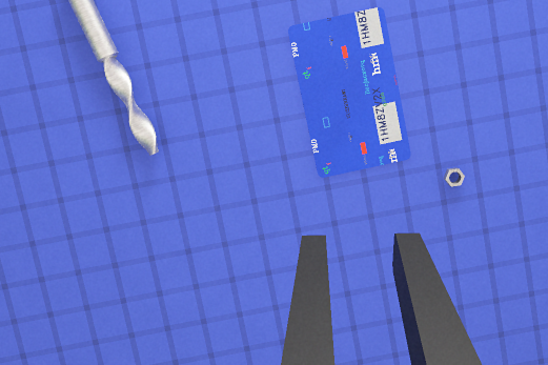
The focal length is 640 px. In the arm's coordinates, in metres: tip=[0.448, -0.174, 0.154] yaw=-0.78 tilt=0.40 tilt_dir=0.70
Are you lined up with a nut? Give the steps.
Nut: at (458, 181)
Where the gripper would land: (313, 157)
Offset right in the picture: about 0.081 m
Offset up in the picture: about -0.017 m
Picture right, in the arm's axes = (cos(yaw), sin(yaw)) = (cos(-0.78), sin(-0.78)) = (0.711, -0.703)
Picture up, in the arm's axes = (-sin(yaw), cos(yaw)) = (0.703, 0.711)
Move = offset right * picture right + offset up * picture up = 0.081 * (0.711, -0.703) + (-0.017) * (0.703, 0.711) = (0.046, -0.069) m
New position = tip + move = (0.448, -0.174) + (0.046, -0.069) = (0.494, -0.243) m
Distance to move = sqrt(0.046^2 + (-0.069)^2) = 0.083 m
Lined up (within 0.02 m)? 0.083 >= 0.02, so no
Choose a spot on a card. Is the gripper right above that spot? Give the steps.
Card: at (349, 92)
Where the gripper would land: (313, 157)
Offset right in the picture: about 0.021 m
Offset up in the picture: about 0.035 m
Picture right, in the arm's axes = (cos(yaw), sin(yaw)) = (cos(-0.78), sin(-0.78)) = (0.711, -0.703)
Picture up, in the arm's axes = (-sin(yaw), cos(yaw)) = (0.703, 0.711)
Move = offset right * picture right + offset up * picture up = 0.021 * (0.711, -0.703) + 0.035 * (0.703, 0.711) = (0.040, 0.010) m
New position = tip + move = (0.448, -0.174) + (0.040, 0.010) = (0.488, -0.164) m
Distance to move = sqrt(0.040^2 + 0.010^2) = 0.041 m
Lined up (within 0.02 m)? 0.041 >= 0.02, so no
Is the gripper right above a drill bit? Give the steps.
Drill bit: at (110, 63)
Where the gripper would land: (313, 157)
Offset right in the picture: about -0.108 m
Offset up in the picture: about 0.054 m
Picture right, in the arm's axes = (cos(yaw), sin(yaw)) = (cos(-0.78), sin(-0.78)) = (0.711, -0.703)
Picture up, in the arm's axes = (-sin(yaw), cos(yaw)) = (0.703, 0.711)
Move = offset right * picture right + offset up * picture up = -0.108 * (0.711, -0.703) + 0.054 * (0.703, 0.711) = (-0.039, 0.114) m
New position = tip + move = (0.448, -0.174) + (-0.039, 0.114) = (0.409, -0.060) m
Distance to move = sqrt((-0.039)^2 + 0.114^2) = 0.120 m
Lined up (within 0.02 m)? 0.120 >= 0.02, so no
